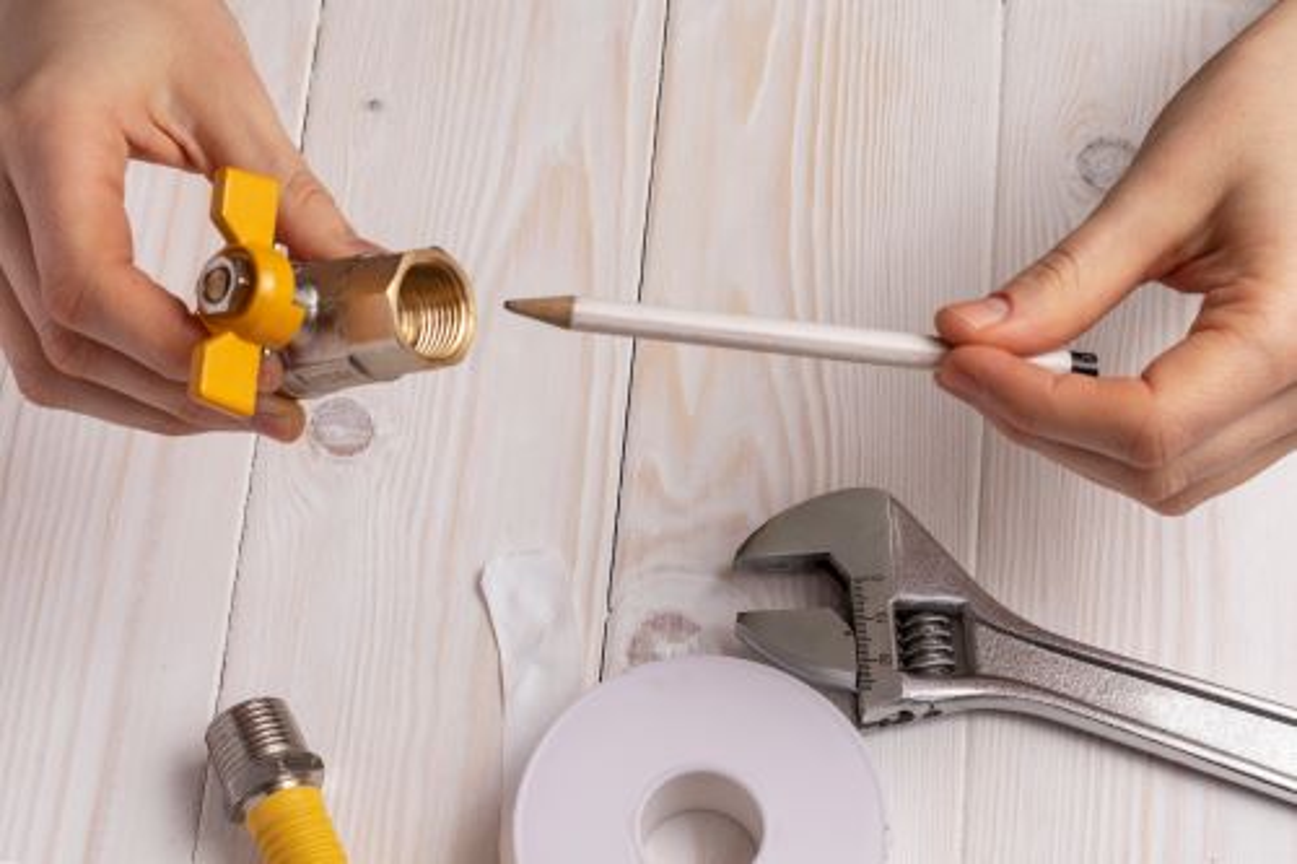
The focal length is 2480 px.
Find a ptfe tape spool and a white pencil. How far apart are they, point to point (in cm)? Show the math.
Ptfe tape spool: pixel (699, 769), depth ≈ 72.9 cm
White pencil: pixel (763, 333), depth ≈ 67.1 cm
Offset across the image ≈ 12.7 cm
Depth offset = 72.9 - 67.1 = 5.8 cm
Total distance = √(offset across the image² + depth offset²) = √(12.7² + 5.8²) = 14.0 cm
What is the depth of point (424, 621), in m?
0.776
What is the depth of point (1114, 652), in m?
0.769
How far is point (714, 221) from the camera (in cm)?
83.8
